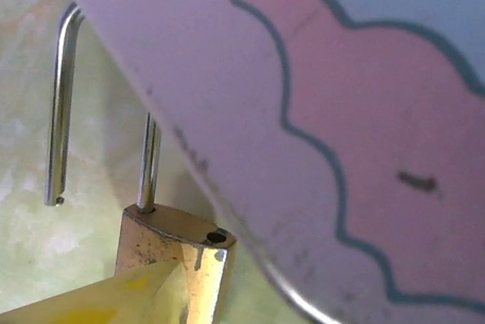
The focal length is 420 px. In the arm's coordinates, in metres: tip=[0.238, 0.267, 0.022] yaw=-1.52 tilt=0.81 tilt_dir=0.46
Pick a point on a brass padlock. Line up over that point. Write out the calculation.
Brass padlock: at (156, 233)
Going straight down, the gripper lands at: (315, 274)
Error right in the picture ≈ -0.033 m
Error up in the picture ≈ 0.011 m
Picture right, in the arm's axes = (cos(yaw), sin(yaw)) = (cos(-1.52), sin(-1.52)) = (0.051, -0.999)
Picture up, in the arm's axes = (-sin(yaw), cos(yaw)) = (0.999, 0.051)
Move = error right × picture right + error up × picture up = -0.033 × (0.051, -0.999) + 0.011 × (0.999, 0.051) = (0.009, 0.034) m
Goal = tip + move = (0.238, 0.267) + (0.009, 0.034) = (0.247, 0.301) m
Distance to move = √(0.009² + 0.034²) = 0.035 m
Lined up already (within 0.02 m)? 0.035 ≥ 0.02, so no
